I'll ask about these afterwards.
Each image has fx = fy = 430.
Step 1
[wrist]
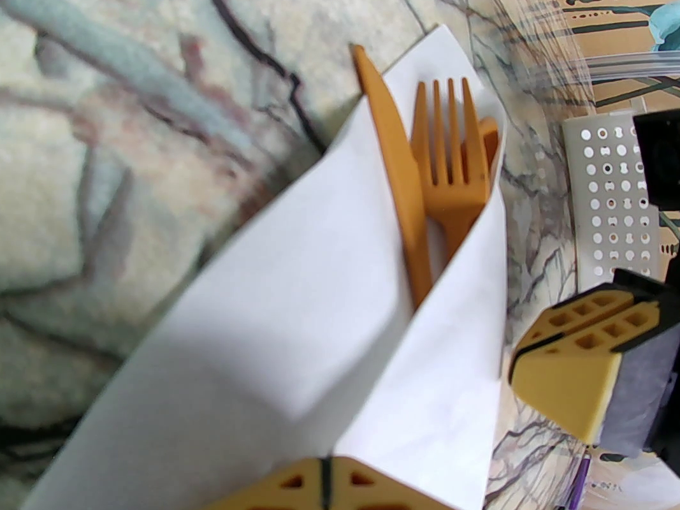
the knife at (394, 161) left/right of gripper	right
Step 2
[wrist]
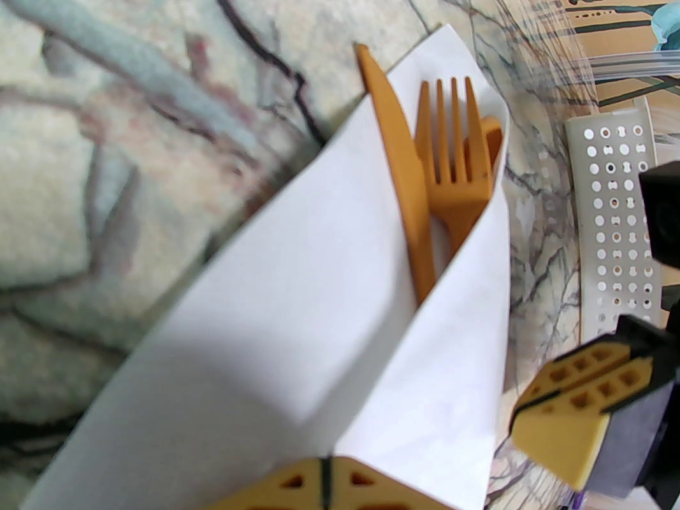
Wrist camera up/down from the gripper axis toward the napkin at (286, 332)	up
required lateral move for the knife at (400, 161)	right
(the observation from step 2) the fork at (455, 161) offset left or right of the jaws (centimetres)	4.6 to the right
